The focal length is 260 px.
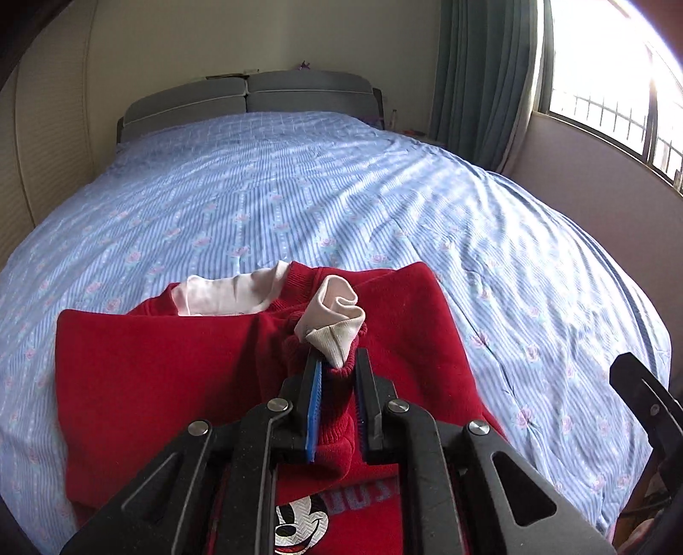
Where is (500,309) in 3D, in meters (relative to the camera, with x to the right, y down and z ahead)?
(0.181, 0.021, 0.250)

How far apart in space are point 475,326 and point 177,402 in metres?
0.255

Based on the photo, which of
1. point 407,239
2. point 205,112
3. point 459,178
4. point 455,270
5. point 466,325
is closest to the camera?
point 466,325

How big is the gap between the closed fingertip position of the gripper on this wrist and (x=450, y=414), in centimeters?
9.0

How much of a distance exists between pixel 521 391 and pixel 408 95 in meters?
2.364

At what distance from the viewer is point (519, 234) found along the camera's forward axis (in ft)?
1.231

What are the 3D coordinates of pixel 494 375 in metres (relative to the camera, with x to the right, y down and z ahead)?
(0.137, 0.075, 0.191)

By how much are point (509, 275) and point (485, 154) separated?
5.284 ft

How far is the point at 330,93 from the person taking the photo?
4.565ft

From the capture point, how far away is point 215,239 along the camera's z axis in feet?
0.963

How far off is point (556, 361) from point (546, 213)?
0.485 metres

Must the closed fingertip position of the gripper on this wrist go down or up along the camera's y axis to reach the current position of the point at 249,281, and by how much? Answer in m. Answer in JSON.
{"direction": "up", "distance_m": 0.043}

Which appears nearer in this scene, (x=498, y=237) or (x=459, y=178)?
(x=498, y=237)

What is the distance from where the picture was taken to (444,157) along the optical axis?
85.7 cm

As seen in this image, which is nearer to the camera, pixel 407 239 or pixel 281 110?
pixel 407 239

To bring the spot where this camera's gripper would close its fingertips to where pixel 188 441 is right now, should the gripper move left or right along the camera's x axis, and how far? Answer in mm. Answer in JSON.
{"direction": "left", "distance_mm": 39}

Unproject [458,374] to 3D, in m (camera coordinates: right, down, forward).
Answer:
(0.086, 0.060, 0.167)

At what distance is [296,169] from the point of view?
510 millimetres

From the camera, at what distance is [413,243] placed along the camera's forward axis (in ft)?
1.061

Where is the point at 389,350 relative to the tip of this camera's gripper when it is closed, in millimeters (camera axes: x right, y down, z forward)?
(36, 8, 49)

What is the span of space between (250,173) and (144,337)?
44.6 centimetres

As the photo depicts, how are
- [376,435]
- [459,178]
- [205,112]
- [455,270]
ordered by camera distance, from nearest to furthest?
1. [376,435]
2. [455,270]
3. [459,178]
4. [205,112]

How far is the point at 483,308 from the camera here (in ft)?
0.815

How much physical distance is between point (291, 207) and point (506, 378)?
0.342 metres

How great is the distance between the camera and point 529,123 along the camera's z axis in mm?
1053

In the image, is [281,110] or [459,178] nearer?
[459,178]

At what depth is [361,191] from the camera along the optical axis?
430mm
